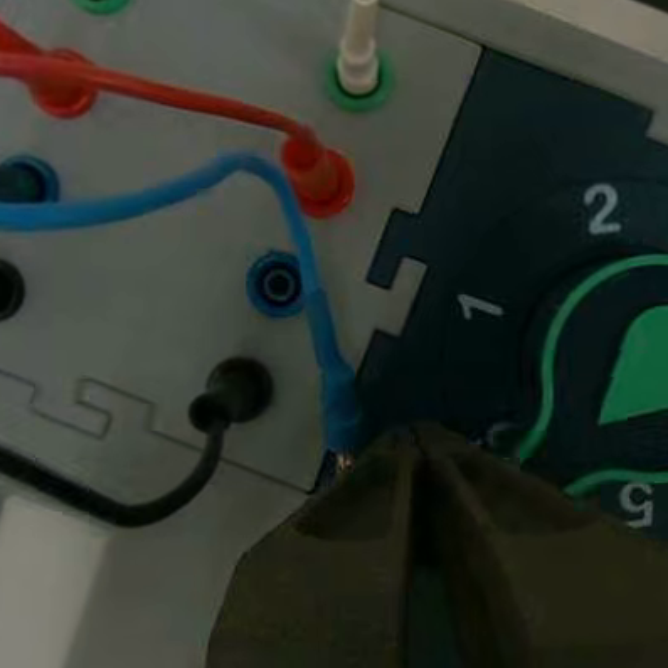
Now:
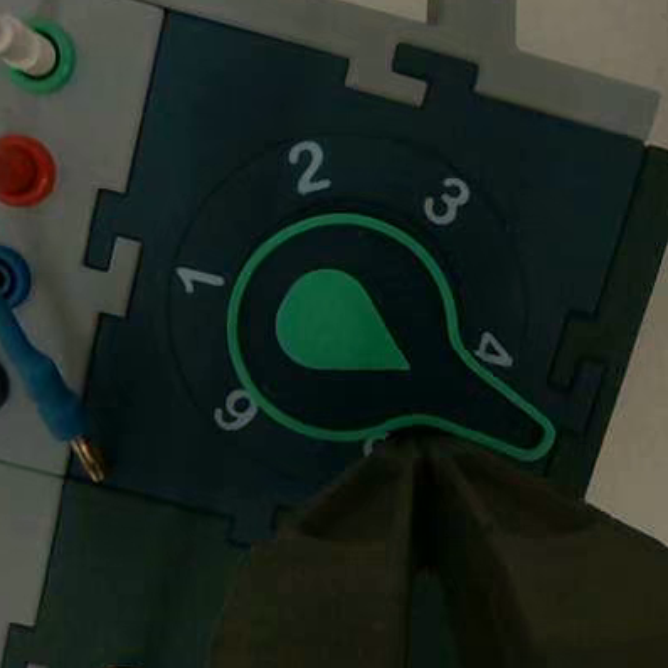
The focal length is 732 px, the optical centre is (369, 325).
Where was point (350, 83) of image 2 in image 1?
[651, 133]
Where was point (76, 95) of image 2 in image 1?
[387, 117]
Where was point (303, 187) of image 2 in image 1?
[594, 228]
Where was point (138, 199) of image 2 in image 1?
[430, 222]
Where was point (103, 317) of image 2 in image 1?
[377, 335]
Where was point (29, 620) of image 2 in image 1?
hidden
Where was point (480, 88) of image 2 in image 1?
out of view
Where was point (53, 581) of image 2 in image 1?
hidden
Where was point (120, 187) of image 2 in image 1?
[414, 209]
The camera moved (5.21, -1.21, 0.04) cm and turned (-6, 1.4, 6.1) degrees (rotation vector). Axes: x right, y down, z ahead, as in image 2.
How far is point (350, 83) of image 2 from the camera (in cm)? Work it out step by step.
In image 1: (651, 133)
Lens distortion: small
With the camera's turn undone = (651, 133) rotated by (6, -1.4, -6.1) degrees = (614, 21)
Shift in x = 614 − 350 = 264 px
Pixels from centre = 614 − 369 = 245 px
Depth = (focal length × move right − pixels from centre × move ahead) / shift = (732 × 5.21 − 245 × 0.04) / 264 = (3813.72 − 9.8) / 264 = 3803.92 / 264 = 14.4 cm
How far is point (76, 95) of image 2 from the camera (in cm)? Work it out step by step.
In image 1: (387, 117)
Lens distortion: small
With the camera's turn undone = (387, 117) rotated by (6, -1.4, -6.1) degrees = (342, 32)
Shift in x = 342 − 76 = 266 px
Pixels from centre = 342 − 369 = -27 px
Depth = (focal length × move right − pixels from centre × move ahead) / shift = (732 × 5.21 − (-27) × 0.04) / 266 = (3813.72 − (-1.08)) / 266 = 3814.8 / 266 = 14.3 cm
